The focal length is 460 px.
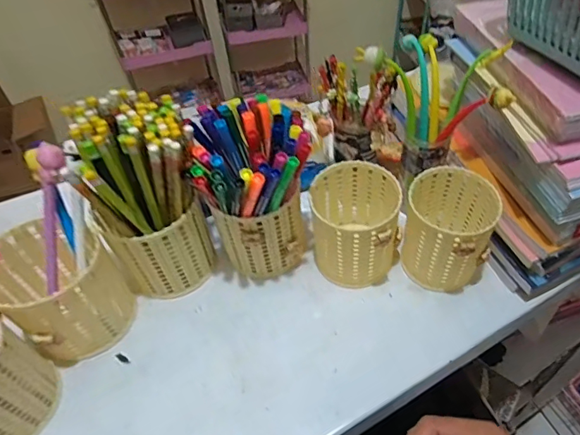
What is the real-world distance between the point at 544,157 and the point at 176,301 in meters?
0.368

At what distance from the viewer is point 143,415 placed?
0.421 m

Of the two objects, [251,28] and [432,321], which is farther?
[251,28]

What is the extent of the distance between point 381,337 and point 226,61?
1590 mm

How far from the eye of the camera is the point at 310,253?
50.2 cm

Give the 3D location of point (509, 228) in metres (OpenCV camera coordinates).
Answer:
(0.222, 0.012, 0.433)

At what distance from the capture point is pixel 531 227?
41.5cm

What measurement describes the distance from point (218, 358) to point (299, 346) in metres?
0.072

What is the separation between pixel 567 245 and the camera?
0.398 metres

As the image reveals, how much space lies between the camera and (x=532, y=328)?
813mm

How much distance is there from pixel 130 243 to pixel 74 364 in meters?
0.125

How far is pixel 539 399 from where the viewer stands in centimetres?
135.2

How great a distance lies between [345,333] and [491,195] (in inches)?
7.61

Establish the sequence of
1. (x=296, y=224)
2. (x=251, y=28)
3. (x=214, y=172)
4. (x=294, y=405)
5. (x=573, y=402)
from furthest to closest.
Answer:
(x=251, y=28)
(x=573, y=402)
(x=296, y=224)
(x=294, y=405)
(x=214, y=172)

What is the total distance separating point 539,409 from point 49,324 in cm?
144.9

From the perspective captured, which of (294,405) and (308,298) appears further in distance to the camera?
(308,298)

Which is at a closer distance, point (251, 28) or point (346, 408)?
point (346, 408)

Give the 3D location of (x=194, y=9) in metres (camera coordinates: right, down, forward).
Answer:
(-0.307, -0.707, 1.644)

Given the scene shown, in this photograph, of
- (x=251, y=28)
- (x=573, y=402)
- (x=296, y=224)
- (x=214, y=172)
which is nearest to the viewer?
(x=214, y=172)

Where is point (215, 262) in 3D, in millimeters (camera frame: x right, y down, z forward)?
(-70, 46, 504)

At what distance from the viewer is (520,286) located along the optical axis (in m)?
0.431

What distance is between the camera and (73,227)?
1.401 feet

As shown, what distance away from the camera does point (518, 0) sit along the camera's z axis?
373mm
